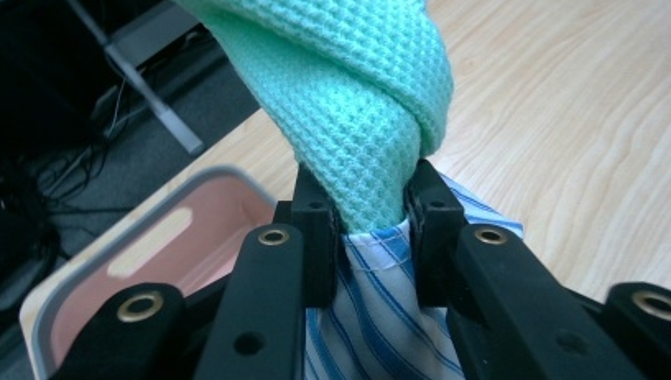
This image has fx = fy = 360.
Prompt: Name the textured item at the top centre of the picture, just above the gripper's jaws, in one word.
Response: Cloth

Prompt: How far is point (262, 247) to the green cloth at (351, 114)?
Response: 3.6 centimeters.

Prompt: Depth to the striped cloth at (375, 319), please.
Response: 8.8 centimeters.

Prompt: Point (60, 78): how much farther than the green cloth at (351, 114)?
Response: 141.9 centimeters.

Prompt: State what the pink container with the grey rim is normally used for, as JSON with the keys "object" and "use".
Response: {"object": "pink container with grey rim", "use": "holding or storing items"}

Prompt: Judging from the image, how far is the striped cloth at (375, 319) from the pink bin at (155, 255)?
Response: 28.3 centimeters.

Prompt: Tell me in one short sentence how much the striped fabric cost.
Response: The photo doesn't show what the striped fabric cost, so I can't tell.

